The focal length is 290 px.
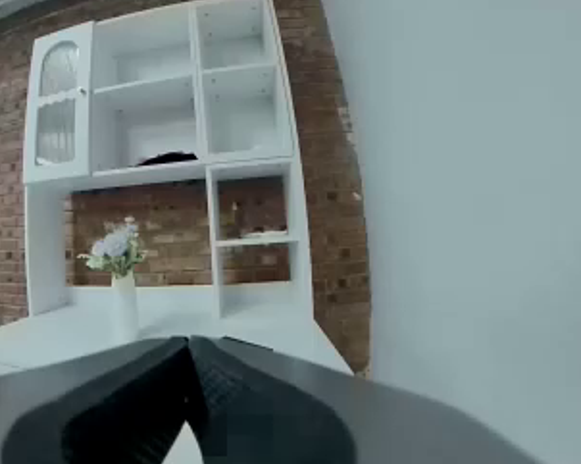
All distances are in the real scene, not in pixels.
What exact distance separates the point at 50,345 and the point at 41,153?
683mm

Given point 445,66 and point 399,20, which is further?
point 399,20

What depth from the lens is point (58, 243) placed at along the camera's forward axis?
936 mm

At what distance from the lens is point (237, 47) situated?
1098mm

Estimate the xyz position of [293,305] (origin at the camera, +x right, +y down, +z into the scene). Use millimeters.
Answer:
(15, 250, 1027)

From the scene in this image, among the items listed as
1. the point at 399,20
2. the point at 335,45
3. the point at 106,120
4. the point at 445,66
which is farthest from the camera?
the point at 335,45

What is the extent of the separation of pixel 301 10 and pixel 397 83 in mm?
753

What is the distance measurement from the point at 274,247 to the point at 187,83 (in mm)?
705

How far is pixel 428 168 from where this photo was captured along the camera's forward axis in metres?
0.790

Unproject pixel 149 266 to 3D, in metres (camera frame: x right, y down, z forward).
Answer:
(-0.574, 0.157, 1.111)

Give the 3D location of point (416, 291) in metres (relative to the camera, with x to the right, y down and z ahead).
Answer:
(0.380, 0.178, 0.906)

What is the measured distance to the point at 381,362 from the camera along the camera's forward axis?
1.136 meters

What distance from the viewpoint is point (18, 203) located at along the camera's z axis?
39.66 inches

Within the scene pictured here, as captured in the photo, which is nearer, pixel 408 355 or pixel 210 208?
pixel 210 208

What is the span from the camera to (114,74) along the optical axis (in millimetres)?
974

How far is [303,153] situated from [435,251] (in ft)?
2.100

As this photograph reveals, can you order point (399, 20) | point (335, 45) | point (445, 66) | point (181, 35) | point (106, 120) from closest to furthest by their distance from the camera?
point (445, 66) < point (399, 20) < point (106, 120) < point (181, 35) < point (335, 45)

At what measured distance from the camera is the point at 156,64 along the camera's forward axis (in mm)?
1045

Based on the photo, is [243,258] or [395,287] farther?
[243,258]

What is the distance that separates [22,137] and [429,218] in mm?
1775

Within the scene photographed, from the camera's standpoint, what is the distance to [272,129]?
111.4cm

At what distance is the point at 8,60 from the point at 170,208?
1.414 metres

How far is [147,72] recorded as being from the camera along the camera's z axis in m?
1.038
